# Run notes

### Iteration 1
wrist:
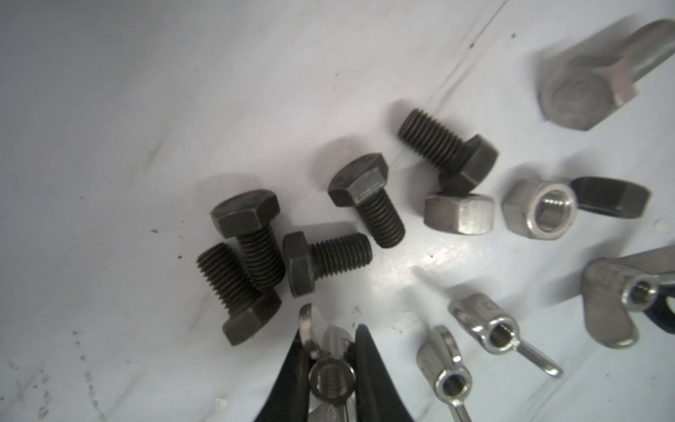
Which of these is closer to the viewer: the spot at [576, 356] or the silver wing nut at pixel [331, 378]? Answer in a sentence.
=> That's the silver wing nut at pixel [331, 378].
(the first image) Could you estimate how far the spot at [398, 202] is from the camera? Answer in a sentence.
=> The depth is 104 mm.
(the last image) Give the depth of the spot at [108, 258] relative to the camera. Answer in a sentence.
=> The spot at [108, 258] sits about 97 mm away.

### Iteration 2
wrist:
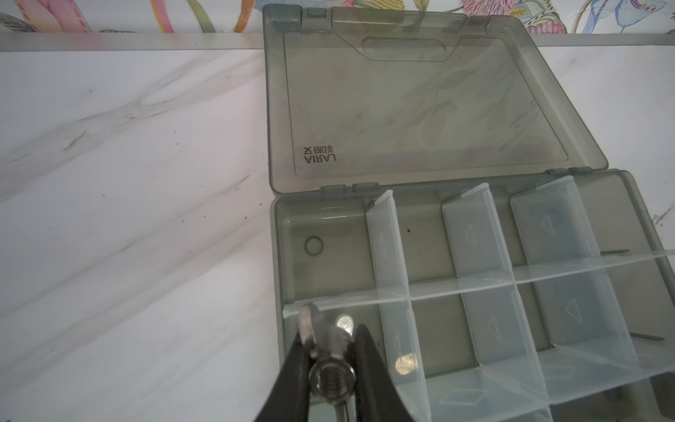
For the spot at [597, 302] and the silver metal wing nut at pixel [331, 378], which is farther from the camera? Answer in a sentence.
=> I'd go with the spot at [597, 302].
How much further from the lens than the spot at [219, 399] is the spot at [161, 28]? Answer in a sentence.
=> The spot at [161, 28] sits 80 mm further back.
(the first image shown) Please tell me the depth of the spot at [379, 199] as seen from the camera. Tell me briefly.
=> 88 mm or so.
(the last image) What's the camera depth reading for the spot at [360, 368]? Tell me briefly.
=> 66 mm or so.
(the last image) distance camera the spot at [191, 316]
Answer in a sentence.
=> I'd say 170 mm.
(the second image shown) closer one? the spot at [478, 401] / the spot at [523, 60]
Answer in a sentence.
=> The spot at [478, 401] is closest.
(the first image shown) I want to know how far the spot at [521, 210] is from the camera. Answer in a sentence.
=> It's about 100 mm away.
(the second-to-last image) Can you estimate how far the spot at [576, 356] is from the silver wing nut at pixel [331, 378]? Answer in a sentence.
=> I'd say 146 mm.
